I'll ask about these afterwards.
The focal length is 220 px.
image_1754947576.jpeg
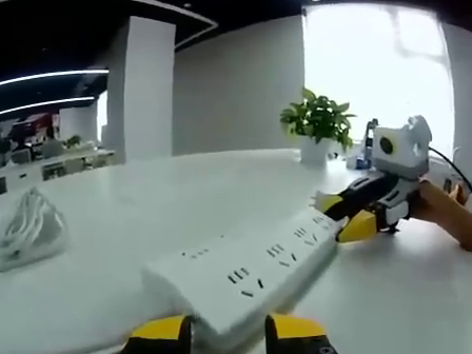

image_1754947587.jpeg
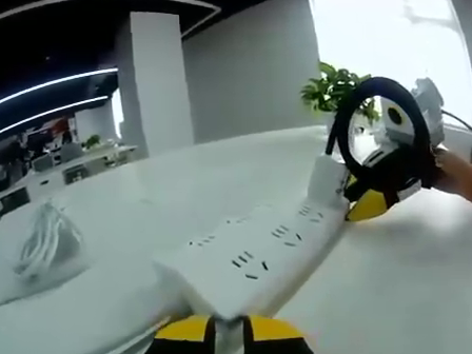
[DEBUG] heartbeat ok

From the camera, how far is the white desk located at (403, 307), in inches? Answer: 4.2 in
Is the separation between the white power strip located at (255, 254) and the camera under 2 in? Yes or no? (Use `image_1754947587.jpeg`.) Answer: no
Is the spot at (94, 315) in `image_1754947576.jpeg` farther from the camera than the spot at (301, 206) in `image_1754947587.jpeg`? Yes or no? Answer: no
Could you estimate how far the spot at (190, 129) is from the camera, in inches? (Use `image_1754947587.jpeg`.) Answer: 116.9 in
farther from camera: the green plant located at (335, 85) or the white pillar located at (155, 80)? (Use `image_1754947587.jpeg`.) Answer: the white pillar
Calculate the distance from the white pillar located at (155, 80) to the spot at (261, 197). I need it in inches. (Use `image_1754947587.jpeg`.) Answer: 107.3 in
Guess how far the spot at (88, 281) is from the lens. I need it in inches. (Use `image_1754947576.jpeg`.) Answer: 5.9 in
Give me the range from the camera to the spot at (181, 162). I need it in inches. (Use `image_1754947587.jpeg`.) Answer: 26.4 in
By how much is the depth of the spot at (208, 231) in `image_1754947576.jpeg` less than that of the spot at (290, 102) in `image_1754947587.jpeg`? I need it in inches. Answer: 87.0 in
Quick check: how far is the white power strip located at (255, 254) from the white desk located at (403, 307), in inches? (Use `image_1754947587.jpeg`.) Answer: 4.8 in
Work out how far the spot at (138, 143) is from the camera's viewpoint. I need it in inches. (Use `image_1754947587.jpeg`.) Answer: 106.8 in
